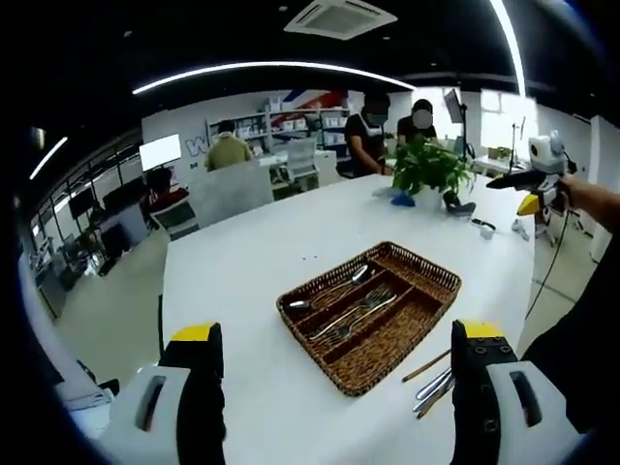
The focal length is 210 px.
### closest to cam between pixel 293,248 and the brown woven-wicker cutlery tray at 426,281?
a. pixel 293,248 b. the brown woven-wicker cutlery tray at 426,281
b. the brown woven-wicker cutlery tray at 426,281

### For this image, determine the depth of pixel 319,306.
a. 919 mm b. 435 mm
b. 435 mm

### If you stretched a string from the brown woven-wicker cutlery tray at 426,281 straight to pixel 443,232, how long would it be?
a. 617 mm b. 1261 mm c. 2579 mm d. 302 mm
d. 302 mm

### how far away is pixel 223,234 from the camera in this shot
a. 3137 mm b. 1590 mm c. 806 mm d. 408 mm
c. 806 mm

### I'm trying to figure out if pixel 273,330 or pixel 304,245 is closer to the camera. Which?
a. pixel 273,330 b. pixel 304,245
a. pixel 273,330

### Which is farther away in this picture, pixel 411,99 or pixel 443,232?
a. pixel 443,232 b. pixel 411,99
b. pixel 411,99

### distance from pixel 223,234 to pixel 273,330?
a. 287 mm b. 582 mm c. 141 mm
b. 582 mm

